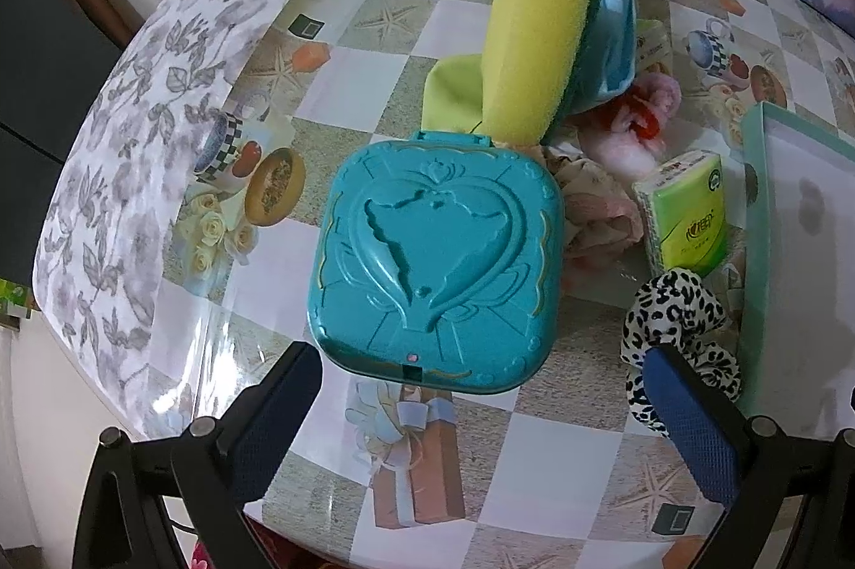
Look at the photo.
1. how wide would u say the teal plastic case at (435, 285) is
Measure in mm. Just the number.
78
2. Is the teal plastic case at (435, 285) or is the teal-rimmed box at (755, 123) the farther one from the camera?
teal-rimmed box
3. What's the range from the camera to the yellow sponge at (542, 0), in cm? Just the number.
10.8
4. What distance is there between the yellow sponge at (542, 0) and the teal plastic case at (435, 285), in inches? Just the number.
3.9
